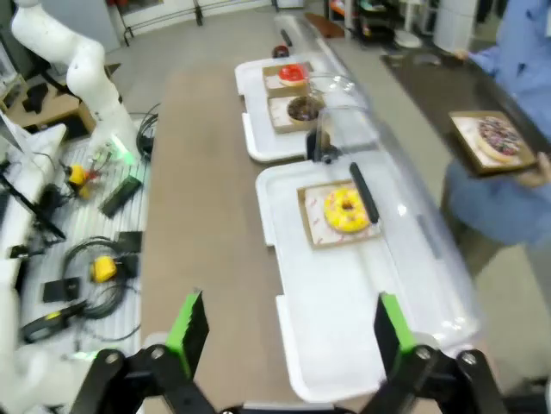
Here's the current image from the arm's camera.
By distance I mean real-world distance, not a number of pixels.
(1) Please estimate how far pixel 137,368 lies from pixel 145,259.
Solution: 21.0 inches.
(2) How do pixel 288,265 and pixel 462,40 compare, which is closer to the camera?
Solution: Pixel 288,265.
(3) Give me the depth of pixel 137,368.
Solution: 3.8 inches.
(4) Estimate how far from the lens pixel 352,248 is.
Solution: 21.8 inches.
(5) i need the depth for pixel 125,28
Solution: 127.8 inches.
